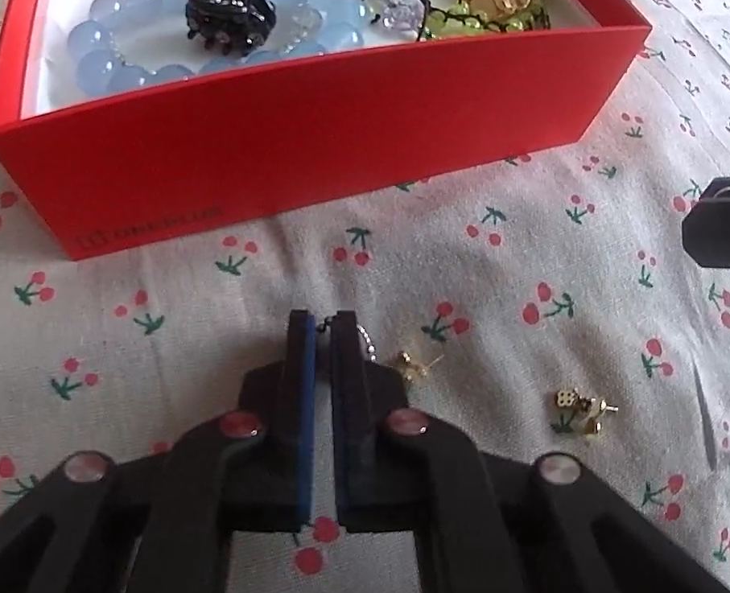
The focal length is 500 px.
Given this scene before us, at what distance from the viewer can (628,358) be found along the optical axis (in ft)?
0.43

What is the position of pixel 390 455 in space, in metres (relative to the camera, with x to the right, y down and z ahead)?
(0.005, 0.027, 0.080)

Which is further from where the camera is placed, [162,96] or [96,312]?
[96,312]

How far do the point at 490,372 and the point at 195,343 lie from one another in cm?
7.6

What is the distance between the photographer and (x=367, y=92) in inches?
3.96

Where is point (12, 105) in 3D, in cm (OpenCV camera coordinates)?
(-7.6, -3.8, 8.1)

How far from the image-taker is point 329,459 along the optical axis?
11.6 cm

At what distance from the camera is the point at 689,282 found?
0.14 metres

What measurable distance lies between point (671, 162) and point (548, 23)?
7.4cm

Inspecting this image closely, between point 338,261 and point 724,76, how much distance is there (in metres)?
0.23

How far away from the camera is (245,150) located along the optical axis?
104 mm

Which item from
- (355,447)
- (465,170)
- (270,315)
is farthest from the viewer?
(465,170)

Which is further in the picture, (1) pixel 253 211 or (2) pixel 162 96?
(1) pixel 253 211

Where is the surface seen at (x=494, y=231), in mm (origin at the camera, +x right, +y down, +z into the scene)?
(38, -18, 141)

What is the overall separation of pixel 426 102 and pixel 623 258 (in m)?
0.08

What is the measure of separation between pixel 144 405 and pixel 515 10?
0.15 meters

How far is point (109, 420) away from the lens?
106 millimetres

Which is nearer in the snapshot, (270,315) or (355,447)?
(355,447)

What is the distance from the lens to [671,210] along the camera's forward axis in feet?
0.50

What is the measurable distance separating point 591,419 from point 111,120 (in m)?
0.14

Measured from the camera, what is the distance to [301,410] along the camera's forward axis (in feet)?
0.28

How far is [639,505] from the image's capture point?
0.11 m

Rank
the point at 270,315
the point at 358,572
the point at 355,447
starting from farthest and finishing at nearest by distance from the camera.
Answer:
1. the point at 270,315
2. the point at 358,572
3. the point at 355,447
